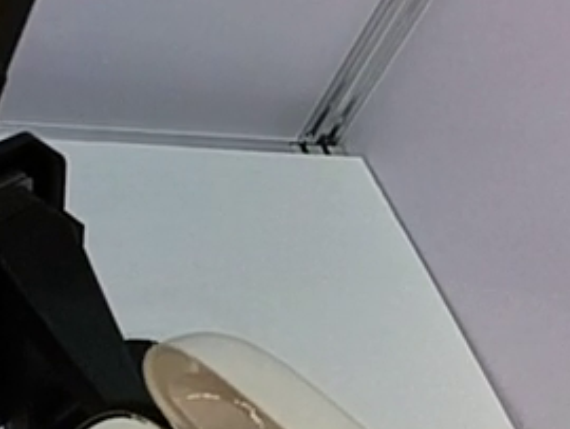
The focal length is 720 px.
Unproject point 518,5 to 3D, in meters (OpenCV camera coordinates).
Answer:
(0.212, -0.186, 0.609)

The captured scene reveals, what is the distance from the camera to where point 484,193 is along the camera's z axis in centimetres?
64.8

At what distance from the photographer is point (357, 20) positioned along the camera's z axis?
2.405 feet

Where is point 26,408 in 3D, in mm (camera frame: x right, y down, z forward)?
(-58, 44, 151)

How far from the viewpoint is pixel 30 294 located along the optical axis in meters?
0.133

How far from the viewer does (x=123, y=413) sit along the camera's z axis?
0.114m

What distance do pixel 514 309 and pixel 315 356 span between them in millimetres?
187

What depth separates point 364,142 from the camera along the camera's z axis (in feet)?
2.601

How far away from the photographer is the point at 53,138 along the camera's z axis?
654mm

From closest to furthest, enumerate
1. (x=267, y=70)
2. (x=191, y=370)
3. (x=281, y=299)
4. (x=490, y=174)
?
1. (x=191, y=370)
2. (x=281, y=299)
3. (x=490, y=174)
4. (x=267, y=70)

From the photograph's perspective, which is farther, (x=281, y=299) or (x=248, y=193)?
(x=248, y=193)

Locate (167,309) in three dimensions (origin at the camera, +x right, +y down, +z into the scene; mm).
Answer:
(-89, 73, 541)

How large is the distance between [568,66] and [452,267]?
222mm

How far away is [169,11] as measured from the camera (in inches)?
24.97

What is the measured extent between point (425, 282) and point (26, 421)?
1.880 ft

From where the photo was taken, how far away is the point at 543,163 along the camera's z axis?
0.590 meters

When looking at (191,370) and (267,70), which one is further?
(267,70)

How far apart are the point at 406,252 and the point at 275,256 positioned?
0.505 ft

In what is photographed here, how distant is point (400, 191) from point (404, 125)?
68mm

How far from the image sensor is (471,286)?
2.172 ft

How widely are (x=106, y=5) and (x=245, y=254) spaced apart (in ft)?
0.820

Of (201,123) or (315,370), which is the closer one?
(315,370)

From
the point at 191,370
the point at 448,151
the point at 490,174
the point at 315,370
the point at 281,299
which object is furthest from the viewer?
the point at 448,151
